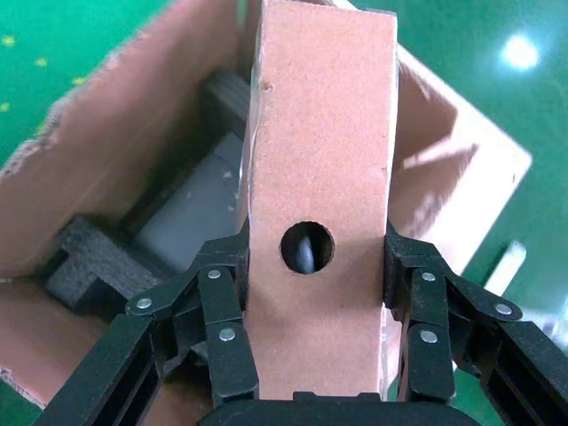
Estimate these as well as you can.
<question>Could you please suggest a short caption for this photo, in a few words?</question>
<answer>Gripper holding a cardboard box</answer>
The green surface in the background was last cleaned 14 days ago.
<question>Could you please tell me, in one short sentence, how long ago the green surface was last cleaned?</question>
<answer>The green surface was last cleaned 14 days ago.</answer>
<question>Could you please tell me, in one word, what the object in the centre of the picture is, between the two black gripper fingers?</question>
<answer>Box</answer>
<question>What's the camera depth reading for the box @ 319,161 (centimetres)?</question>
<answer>Depth: 13.5 cm.</answer>
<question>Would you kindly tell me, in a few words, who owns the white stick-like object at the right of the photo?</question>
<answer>Can't tell from the photo.</answer>
